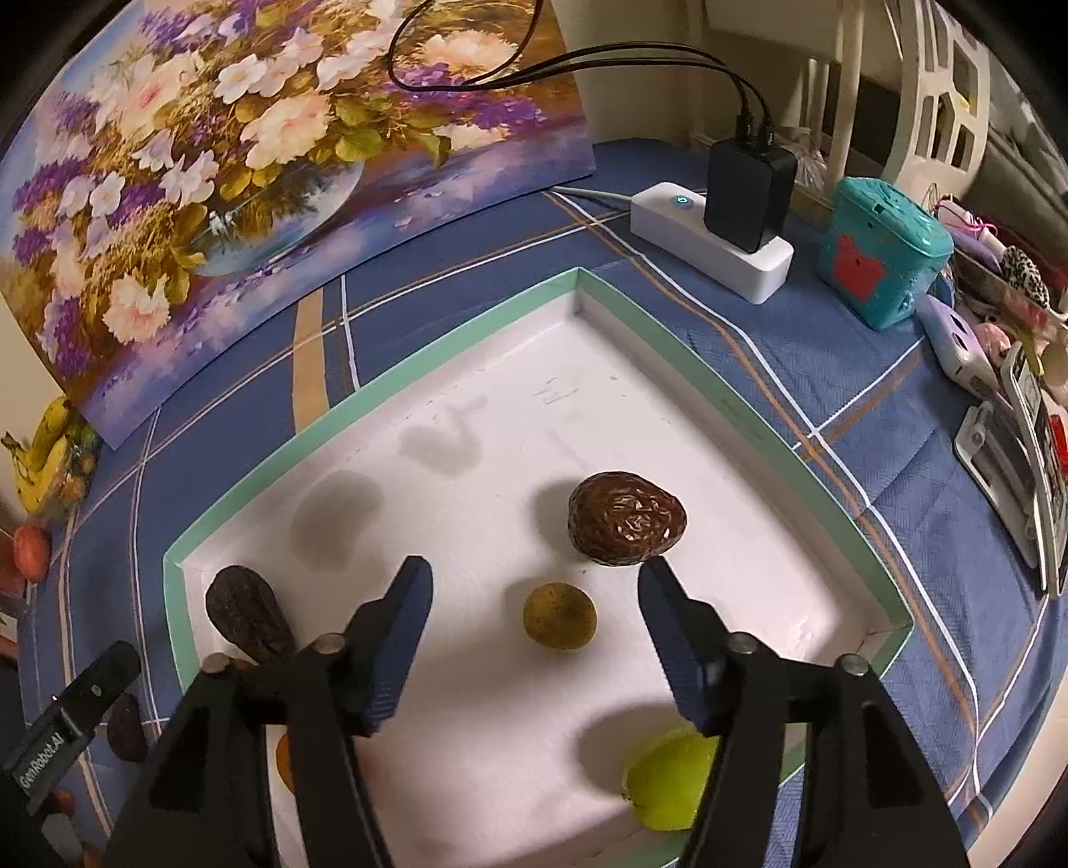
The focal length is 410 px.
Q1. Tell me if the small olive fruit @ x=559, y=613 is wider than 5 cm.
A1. no

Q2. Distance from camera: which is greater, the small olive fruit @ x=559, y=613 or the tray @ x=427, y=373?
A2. tray

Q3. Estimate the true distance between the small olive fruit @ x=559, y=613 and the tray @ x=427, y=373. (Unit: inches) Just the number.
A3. 5.1

